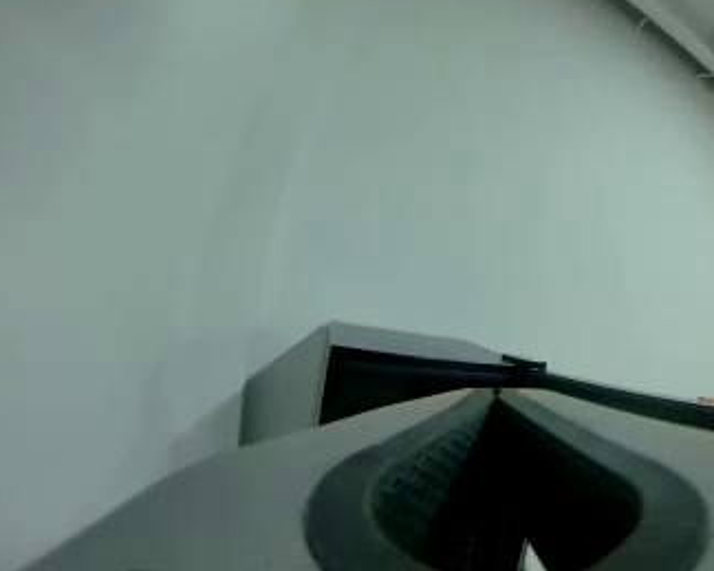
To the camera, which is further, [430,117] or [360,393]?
[430,117]

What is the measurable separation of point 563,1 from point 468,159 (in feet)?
3.36

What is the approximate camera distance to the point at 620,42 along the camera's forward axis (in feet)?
3.20

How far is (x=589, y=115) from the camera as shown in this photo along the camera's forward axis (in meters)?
0.97

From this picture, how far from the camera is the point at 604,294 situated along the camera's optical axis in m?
0.98

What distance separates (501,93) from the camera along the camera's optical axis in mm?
934

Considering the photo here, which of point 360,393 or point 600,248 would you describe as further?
point 600,248

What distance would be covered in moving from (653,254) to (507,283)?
0.75 metres

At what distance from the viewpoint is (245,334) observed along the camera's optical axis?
821mm

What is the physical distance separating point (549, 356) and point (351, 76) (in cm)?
108.7

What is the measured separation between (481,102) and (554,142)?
314 mm

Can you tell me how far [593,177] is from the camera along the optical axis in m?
0.97

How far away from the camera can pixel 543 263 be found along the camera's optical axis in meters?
0.96

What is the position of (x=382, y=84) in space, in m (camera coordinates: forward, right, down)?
(0.900, 0.042, -0.594)

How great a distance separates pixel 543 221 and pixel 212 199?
0.95 m

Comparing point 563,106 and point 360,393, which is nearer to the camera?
point 360,393

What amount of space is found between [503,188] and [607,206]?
475 mm

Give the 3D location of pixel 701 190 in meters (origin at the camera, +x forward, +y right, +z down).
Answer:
(1.032, 1.718, -0.428)

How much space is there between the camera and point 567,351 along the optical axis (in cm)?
97.2

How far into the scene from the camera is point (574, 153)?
0.96 metres

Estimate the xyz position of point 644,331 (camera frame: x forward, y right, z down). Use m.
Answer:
(1.007, 1.107, 0.245)
